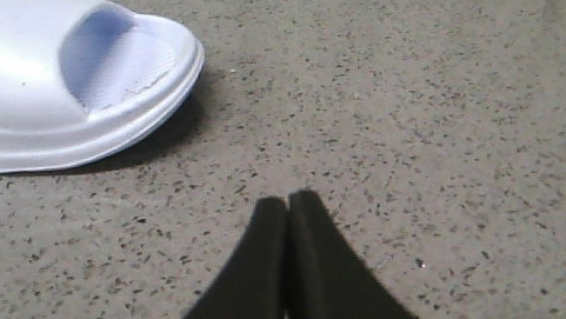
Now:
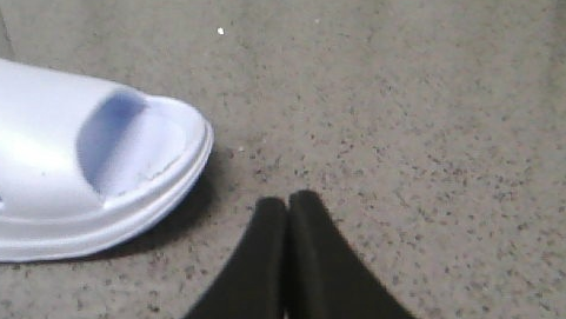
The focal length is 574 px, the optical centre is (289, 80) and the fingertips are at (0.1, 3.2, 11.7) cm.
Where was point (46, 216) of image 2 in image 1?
[27, 127]
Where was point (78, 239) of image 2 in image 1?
[61, 152]
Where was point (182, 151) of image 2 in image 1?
[171, 67]
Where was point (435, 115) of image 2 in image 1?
[435, 42]
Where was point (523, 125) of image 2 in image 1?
[524, 52]
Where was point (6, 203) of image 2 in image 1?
out of view
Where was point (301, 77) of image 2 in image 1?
[297, 2]
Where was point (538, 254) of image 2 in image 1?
[536, 176]
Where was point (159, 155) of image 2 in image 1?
[147, 71]
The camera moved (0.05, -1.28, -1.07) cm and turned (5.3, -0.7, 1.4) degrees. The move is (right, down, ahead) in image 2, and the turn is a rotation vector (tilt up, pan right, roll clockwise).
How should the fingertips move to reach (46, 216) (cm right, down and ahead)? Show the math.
Same point in image 1: (27, 127)
Lens distortion: small
With the camera's turn undone = (27, 127) rotated by (-5.3, 0.7, -1.4) degrees = (34, 187)
Disparity in y = 187 − 216 = -29 px
Pixels from centre = 187 − 80 = 107 px
Depth = (focal length × move down − pixels from centre × move ahead) ÷ disparity = (574 × (-1.28) − 107 × (-1.07)) ÷ (-29) = (-734.72 − (-114.49)) ÷ (-29) = -620.23 ÷ (-29) = 21.4 cm
Right of the camera = (x − centre x) × depth ÷ focal length = (46 − 289) × 21.4 ÷ 574 = -9.1 cm
Down from the camera = (y − centre y) × depth ÷ focal length = (216 − 80) × 21.4 ÷ 574 = 5.1 cm
Offset = (right, down, depth) − fingertips = (-9.1, 5.1, 21.4) − (0.1, 3.2, 11.7) = (-9.2, 1.9, 9.7) cm
Between the fingers? no
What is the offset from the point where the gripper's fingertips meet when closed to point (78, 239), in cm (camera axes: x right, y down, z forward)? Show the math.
Same point in image 1: (61, 152)
Lens distortion: small
With the camera's turn undone = (61, 152) rotated by (-5.3, 0.7, -1.4) degrees = (68, 212)
Disparity in y = 212 − 239 = -27 px
Pixels from centre = 212 − 80 = 132 px
Depth = (focal length × move down − pixels from centre × move ahead) ÷ disparity = (574 × (-1.28) − 132 × (-1.07)) ÷ (-27) = (-734.72 − (-141.24)) ÷ (-27) = -593.48 ÷ (-27) = 22.0 cm
Right of the camera = (x − centre x) × depth ÷ focal length = (78 − 289) × 22.0 ÷ 574 = -8.1 cm
Down from the camera = (y − centre y) × depth ÷ focal length = (239 − 80) × 22.0 ÷ 574 = 6.1 cm
Offset = (right, down, depth) − fingertips = (-8.1, 6.1, 22.0) − (0.1, 3.2, 11.7) = (-8.2, 2.9, 10.3) cm
Between the fingers? no
